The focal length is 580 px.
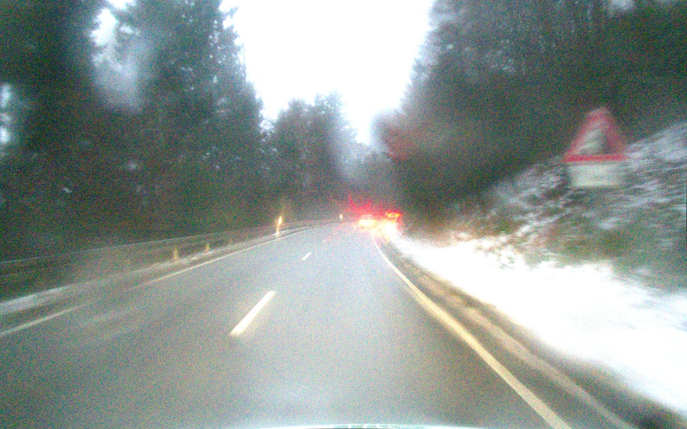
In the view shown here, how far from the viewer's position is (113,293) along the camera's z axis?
10.9 m

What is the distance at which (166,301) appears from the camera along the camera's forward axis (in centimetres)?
1015

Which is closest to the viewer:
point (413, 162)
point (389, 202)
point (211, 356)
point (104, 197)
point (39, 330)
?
point (211, 356)

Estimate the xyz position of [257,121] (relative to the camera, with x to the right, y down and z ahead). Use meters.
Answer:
(-9.44, -8.82, 59.34)

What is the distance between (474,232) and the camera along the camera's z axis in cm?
2388

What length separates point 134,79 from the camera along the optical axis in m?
27.7

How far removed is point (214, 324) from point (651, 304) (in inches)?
265

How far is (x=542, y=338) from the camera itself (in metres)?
6.90

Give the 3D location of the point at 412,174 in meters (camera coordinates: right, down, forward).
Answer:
(6.33, -3.50, 57.67)

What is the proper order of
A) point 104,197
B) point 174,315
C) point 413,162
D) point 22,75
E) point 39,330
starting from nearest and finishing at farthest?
point 39,330 → point 174,315 → point 104,197 → point 22,75 → point 413,162

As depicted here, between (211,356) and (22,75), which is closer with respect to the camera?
(211,356)

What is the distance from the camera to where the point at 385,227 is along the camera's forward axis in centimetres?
4167

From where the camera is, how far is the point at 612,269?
11802 mm

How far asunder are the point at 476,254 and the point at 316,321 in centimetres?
1308

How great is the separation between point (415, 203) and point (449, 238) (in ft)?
106

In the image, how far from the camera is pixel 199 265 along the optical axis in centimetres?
1708

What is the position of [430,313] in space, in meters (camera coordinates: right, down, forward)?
(1.33, 1.59, 9.40)

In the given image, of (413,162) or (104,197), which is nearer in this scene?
(104,197)

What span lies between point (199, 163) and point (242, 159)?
46.3 ft

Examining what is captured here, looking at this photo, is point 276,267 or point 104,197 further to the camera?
point 104,197

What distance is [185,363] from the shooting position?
602 cm

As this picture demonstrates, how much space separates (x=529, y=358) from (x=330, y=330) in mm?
2594

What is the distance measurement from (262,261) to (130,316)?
1081 cm
